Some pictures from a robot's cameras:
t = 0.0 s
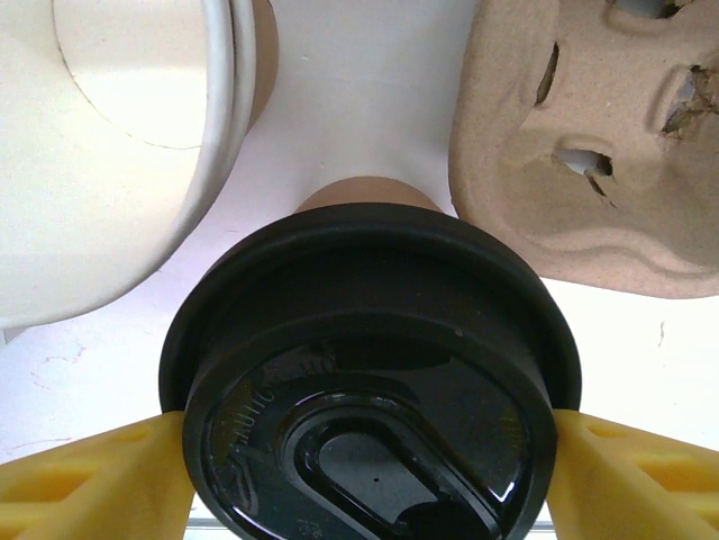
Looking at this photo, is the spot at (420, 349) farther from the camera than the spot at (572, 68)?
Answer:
nope
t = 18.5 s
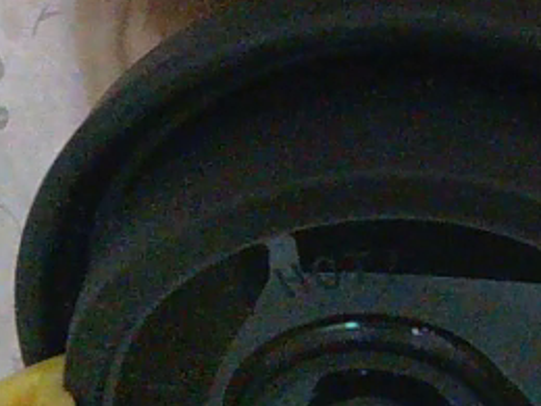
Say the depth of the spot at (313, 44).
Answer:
I'd say 74 millimeters.
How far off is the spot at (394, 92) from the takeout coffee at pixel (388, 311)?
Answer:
About 20 millimeters.
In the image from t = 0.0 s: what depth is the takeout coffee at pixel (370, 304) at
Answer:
Roughly 69 millimeters.
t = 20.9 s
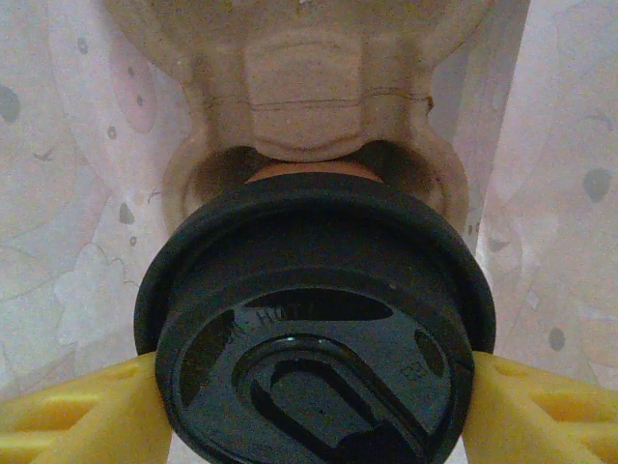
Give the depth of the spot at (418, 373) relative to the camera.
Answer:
Close to 75 millimeters.
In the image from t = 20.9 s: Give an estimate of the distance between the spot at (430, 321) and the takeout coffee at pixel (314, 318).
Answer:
Straight line: 21 millimeters.
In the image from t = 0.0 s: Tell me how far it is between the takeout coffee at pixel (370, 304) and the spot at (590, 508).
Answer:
48 millimeters
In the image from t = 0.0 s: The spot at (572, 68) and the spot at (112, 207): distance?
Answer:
My estimate is 139 millimeters.
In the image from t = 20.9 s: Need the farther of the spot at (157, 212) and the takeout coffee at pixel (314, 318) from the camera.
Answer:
The farther one is the spot at (157, 212).
